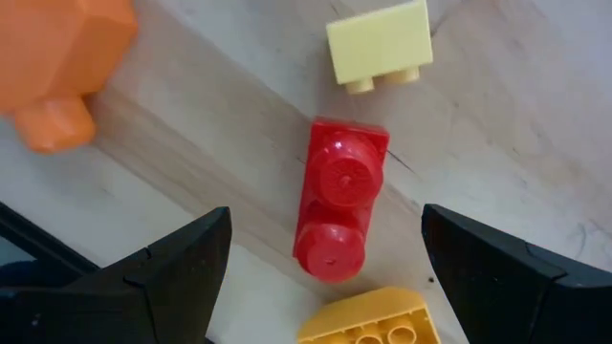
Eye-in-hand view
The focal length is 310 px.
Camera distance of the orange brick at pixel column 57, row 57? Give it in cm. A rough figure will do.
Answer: 11 centimetres
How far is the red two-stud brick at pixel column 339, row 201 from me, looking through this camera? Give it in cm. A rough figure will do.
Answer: 11 centimetres
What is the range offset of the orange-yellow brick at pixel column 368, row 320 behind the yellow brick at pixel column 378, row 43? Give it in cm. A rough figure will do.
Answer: 4 centimetres
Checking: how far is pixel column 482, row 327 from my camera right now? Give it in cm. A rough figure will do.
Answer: 8 centimetres
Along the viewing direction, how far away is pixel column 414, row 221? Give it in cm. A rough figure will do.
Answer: 15 centimetres
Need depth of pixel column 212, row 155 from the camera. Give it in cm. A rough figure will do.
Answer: 15 centimetres
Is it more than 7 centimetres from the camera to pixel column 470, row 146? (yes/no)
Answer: yes
